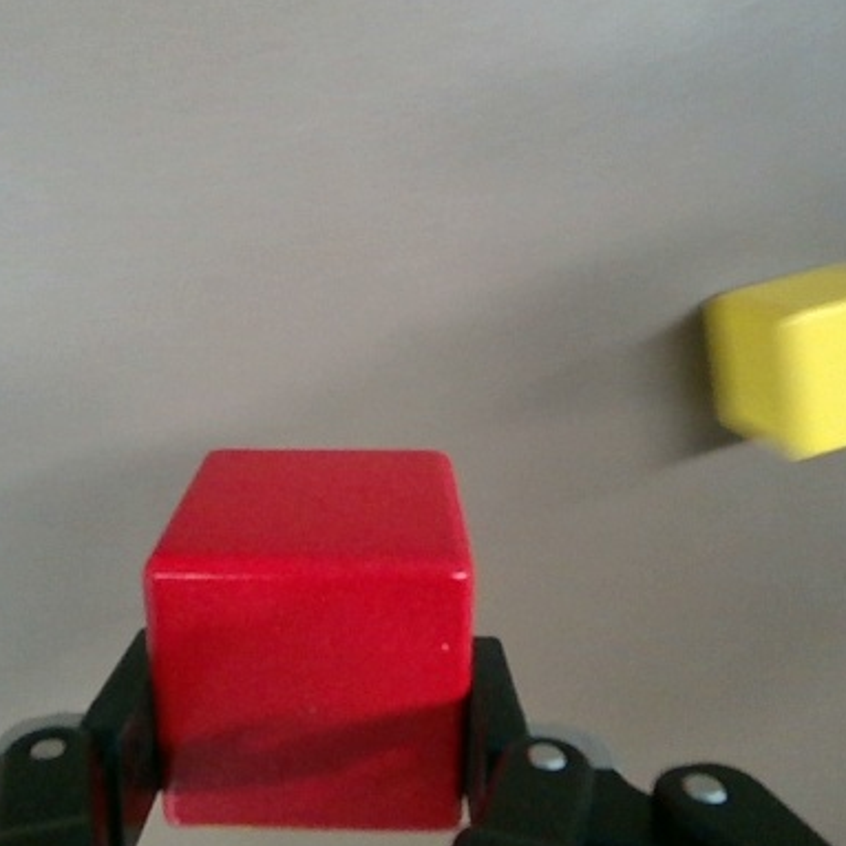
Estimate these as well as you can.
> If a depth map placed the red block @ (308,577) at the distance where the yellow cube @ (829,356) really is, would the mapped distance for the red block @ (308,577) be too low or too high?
too high
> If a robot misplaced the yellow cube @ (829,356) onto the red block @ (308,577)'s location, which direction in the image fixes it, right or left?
right
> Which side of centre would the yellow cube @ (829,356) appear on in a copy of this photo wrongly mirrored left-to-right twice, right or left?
right
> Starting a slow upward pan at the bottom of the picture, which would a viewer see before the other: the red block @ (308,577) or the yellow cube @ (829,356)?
the red block
